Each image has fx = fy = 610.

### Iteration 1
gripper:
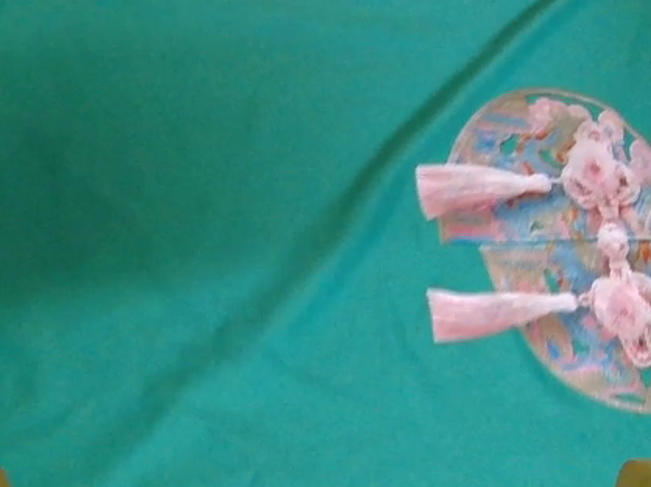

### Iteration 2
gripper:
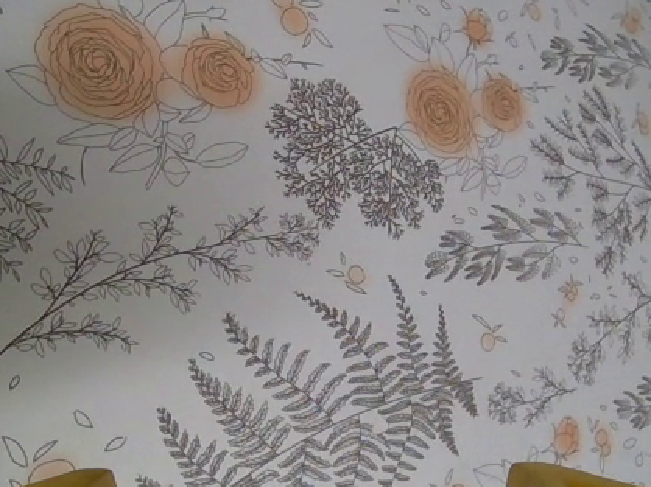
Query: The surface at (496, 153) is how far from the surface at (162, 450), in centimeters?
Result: 19.9 cm
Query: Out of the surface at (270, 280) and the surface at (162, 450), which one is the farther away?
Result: The surface at (270, 280)
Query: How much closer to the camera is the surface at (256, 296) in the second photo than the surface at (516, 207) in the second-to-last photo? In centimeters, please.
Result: 7.8 cm
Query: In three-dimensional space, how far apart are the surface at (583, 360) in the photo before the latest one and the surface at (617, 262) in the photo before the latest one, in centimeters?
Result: 5.4 cm
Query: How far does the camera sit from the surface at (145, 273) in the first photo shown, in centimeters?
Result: 22.9 cm
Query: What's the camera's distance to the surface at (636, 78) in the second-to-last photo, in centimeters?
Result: 33.6 cm
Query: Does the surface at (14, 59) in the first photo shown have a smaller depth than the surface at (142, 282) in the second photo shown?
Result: Nope
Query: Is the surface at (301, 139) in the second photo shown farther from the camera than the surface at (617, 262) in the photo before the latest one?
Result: Nope
